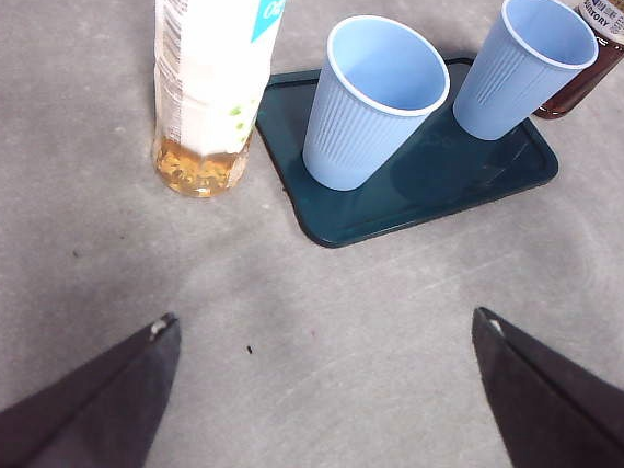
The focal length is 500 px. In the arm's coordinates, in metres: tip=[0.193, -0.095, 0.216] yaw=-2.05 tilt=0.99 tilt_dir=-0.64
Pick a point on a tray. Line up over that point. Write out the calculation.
Tray: pixel (445, 171)
Spot straight below the gripper: (244, 457)
Offset right in the picture ≈ 0.151 m
Offset up in the picture ≈ 0.226 m
Picture right, in the arm's axes = (cos(yaw), sin(yaw)) = (cos(-2.05), sin(-2.05)) = (-0.461, -0.887)
Picture up, in the arm's axes = (-sin(yaw), cos(yaw)) = (0.887, -0.461)
Move = offset right · picture right + offset up · picture up = 0.151 · (-0.461, -0.887) + 0.226 · (0.887, -0.461) = (0.131, -0.238) m
New position = tip + move = (0.193, -0.095) + (0.131, -0.238) = (0.324, -0.333) m
Length of the move = √(0.131² + (-0.238)²) = 0.272 m
Lined up before the move (within 0.02 m)? 0.272 ≥ 0.02, so no
